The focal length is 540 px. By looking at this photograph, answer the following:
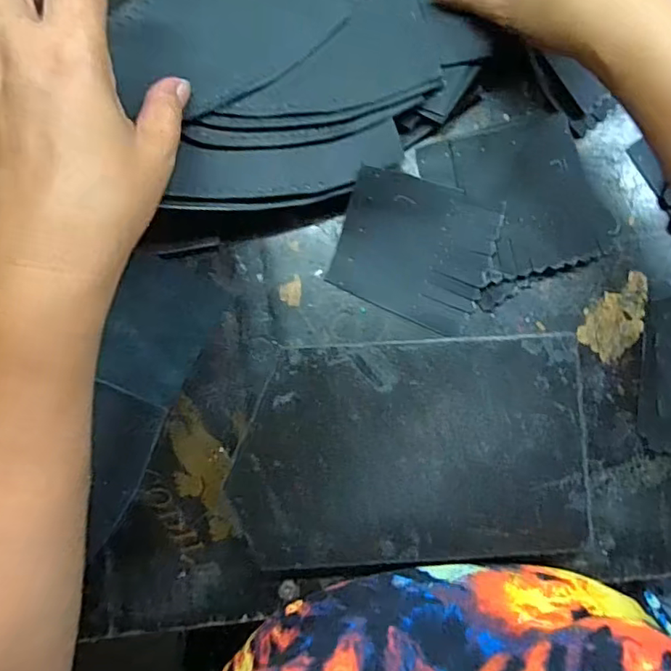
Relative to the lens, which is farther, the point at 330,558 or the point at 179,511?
the point at 179,511

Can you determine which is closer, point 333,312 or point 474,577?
point 474,577

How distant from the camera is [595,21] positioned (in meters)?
0.23

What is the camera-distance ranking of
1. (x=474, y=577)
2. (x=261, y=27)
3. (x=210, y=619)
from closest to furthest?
(x=474, y=577) < (x=261, y=27) < (x=210, y=619)

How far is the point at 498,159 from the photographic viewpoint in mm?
328

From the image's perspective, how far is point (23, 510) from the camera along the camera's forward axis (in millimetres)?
261

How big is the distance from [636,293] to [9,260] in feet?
1.09

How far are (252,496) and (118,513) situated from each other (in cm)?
9.1

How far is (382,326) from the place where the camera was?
0.35 meters

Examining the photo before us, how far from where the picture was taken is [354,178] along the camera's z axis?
0.33 meters

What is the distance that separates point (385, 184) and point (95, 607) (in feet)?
1.04

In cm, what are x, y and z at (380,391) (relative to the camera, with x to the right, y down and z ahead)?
(3.1, 3.3, 32.5)

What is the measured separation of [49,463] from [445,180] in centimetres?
25.9

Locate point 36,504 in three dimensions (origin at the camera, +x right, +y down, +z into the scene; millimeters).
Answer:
(-126, 73, 264)

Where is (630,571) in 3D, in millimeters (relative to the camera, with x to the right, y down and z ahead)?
(187, 148, 314)

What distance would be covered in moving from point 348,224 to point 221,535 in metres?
0.21

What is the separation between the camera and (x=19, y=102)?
0.796 feet

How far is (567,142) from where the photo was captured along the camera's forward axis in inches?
12.87

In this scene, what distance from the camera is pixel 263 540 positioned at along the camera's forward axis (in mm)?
335

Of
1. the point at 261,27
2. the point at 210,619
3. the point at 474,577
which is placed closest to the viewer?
the point at 474,577

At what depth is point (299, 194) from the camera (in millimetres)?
331

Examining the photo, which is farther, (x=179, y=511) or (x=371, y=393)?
(x=179, y=511)

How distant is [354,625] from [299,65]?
309 mm
